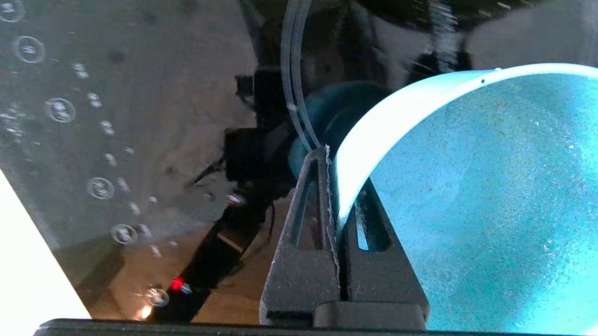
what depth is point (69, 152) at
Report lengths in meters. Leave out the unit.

0.191

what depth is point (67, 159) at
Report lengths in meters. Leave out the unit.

0.191

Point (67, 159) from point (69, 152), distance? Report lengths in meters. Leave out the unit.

0.005

